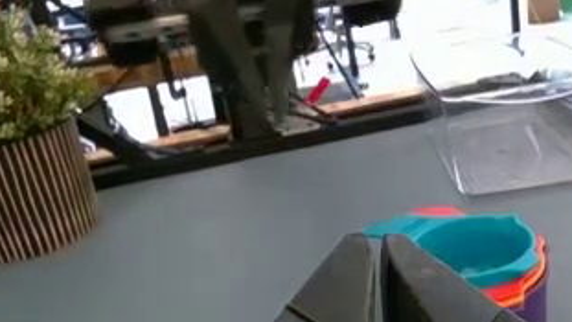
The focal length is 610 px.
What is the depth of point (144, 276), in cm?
52.4
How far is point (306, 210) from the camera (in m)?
0.596
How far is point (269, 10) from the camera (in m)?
0.324
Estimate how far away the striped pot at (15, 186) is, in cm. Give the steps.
True span ≈ 11.6 cm
Edge pixels: (5, 143), (33, 256)
Apparent span = √((33 − 5)² + (256 − 143)²) = 116 px
Depth = focal length × true span / apparent span = 610 × 11.6 / 116 = 61.0 cm
